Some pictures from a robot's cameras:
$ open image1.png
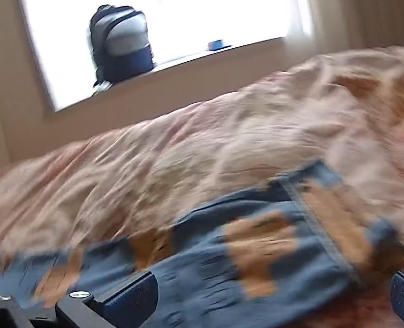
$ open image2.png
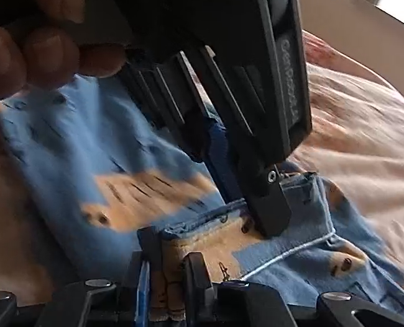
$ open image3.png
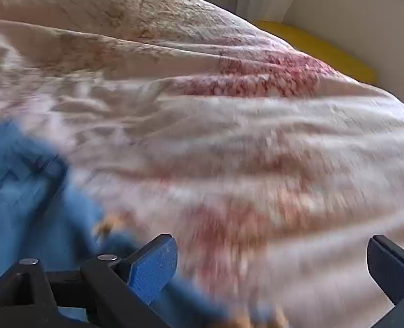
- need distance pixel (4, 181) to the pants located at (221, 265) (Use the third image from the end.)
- Straight line: 53.2 centimeters.
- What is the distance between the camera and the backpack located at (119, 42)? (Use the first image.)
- It's 172.9 centimeters away.
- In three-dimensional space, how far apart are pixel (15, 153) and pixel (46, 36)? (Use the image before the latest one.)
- Close to 11.1 centimeters.
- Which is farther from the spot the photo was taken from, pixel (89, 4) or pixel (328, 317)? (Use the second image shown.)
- Pixel (89, 4) is deeper.
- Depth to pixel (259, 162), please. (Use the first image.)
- Close to 31.4 centimeters.
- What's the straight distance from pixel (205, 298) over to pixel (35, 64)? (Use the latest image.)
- About 39.1 centimeters, straight-line.
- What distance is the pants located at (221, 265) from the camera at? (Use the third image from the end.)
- I'd estimate 21.0 centimeters.
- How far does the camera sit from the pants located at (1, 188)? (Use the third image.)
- About 26.1 centimeters from the camera.
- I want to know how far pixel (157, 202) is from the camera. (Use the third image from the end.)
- Pixel (157, 202) sits about 34.2 centimeters away.
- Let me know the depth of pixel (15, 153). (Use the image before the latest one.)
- Approximately 23.1 centimeters.
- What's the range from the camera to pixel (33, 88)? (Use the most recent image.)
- Roughly 39.8 centimeters.
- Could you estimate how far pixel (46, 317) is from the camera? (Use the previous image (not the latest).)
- Looks like 7.8 centimeters.
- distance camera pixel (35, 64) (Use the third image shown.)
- Somewhere near 44.4 centimeters.
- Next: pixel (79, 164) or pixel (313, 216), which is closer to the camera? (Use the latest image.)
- Pixel (313, 216).
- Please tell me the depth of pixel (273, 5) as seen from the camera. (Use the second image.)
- That's 13.0 centimeters.
